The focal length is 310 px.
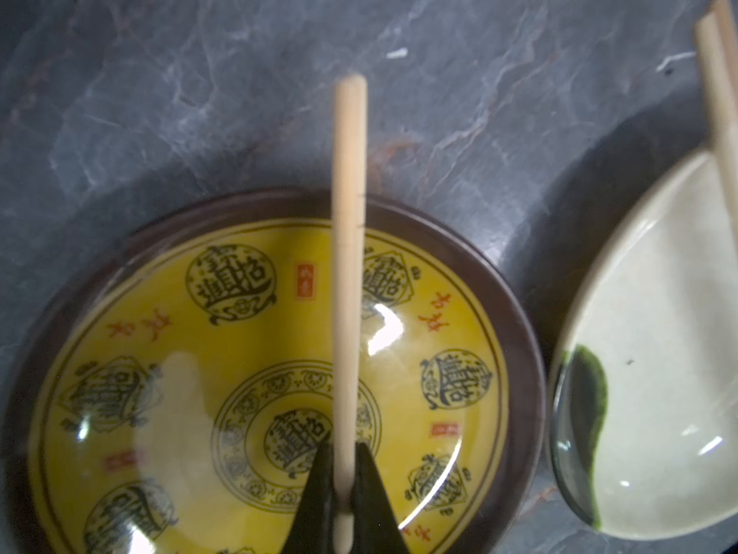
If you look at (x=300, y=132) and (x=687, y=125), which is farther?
(x=687, y=125)

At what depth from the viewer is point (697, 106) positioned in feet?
0.364

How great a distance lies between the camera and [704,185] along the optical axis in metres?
0.106

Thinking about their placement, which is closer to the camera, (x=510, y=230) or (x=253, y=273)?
(x=253, y=273)

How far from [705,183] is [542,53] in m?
0.065

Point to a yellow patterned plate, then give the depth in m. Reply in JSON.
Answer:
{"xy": [189, 384], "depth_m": 0.084}

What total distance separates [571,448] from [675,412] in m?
0.064

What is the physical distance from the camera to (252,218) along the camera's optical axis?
2.69 inches

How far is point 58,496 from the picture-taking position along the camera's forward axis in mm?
73

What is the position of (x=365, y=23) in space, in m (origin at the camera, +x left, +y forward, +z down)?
(0.001, 0.079, -0.060)

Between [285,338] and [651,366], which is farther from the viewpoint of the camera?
[651,366]

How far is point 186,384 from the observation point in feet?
0.273

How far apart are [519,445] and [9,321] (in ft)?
0.503

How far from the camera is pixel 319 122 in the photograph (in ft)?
0.267

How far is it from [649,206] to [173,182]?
12.8cm

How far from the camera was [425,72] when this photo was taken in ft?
0.282

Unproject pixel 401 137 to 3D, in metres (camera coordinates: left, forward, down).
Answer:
(-0.009, 0.088, -0.036)

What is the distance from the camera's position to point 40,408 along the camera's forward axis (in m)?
0.066
